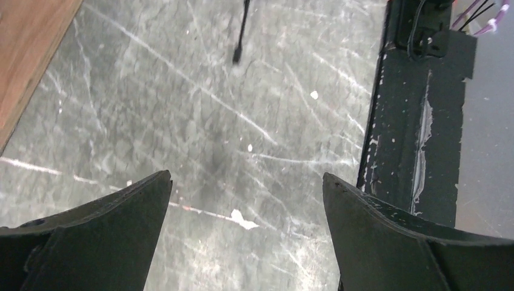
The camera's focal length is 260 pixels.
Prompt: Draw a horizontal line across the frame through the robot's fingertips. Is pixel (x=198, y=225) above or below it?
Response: Below

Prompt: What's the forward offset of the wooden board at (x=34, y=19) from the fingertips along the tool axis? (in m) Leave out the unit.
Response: 0.233

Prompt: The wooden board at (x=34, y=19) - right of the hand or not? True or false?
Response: False

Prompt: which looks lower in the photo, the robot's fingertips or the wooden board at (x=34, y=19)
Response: The robot's fingertips

